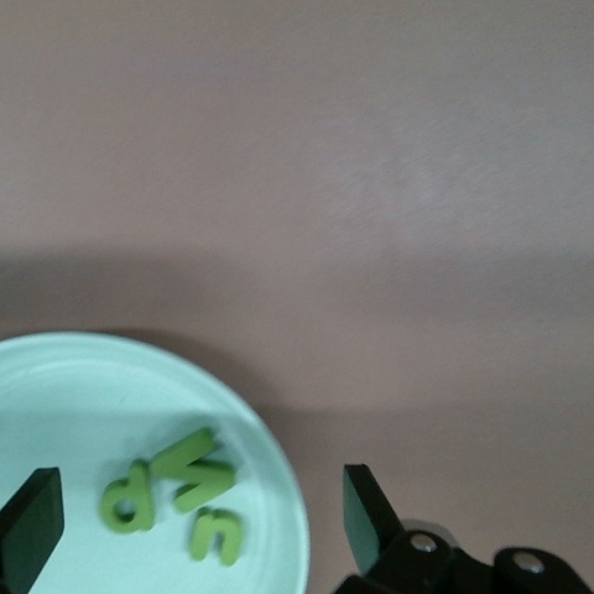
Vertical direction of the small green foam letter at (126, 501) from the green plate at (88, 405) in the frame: down
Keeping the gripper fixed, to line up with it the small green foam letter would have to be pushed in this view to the right.
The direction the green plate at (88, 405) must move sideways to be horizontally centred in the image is right.
